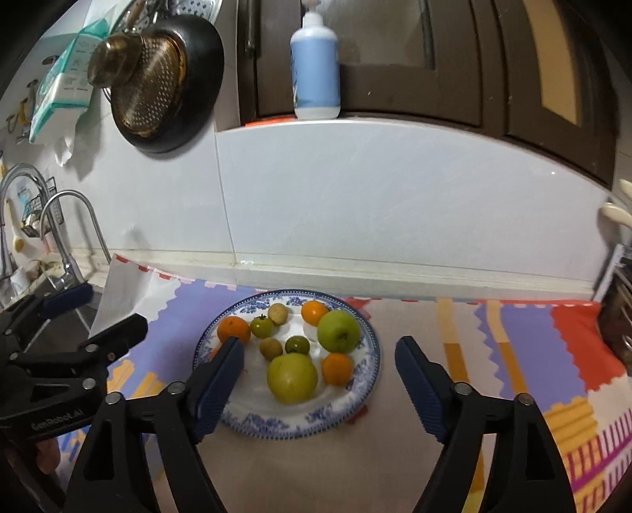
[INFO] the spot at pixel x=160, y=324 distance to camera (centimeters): 31.1
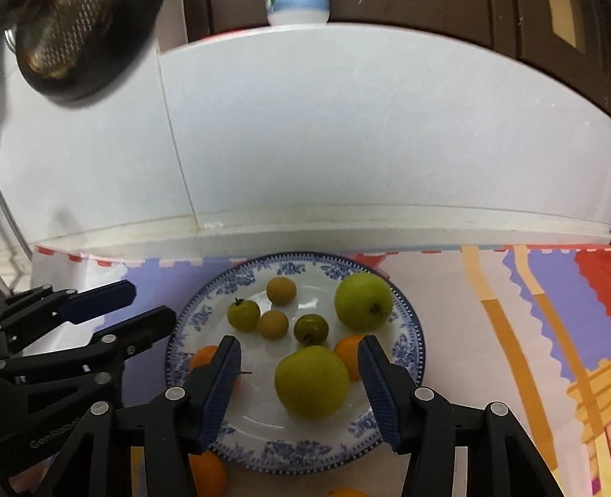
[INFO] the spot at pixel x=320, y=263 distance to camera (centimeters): 28.4
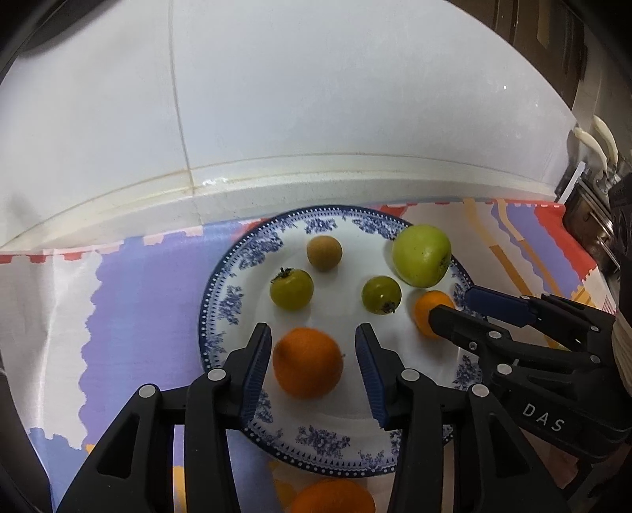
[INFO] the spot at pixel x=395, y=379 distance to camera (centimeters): 7.3
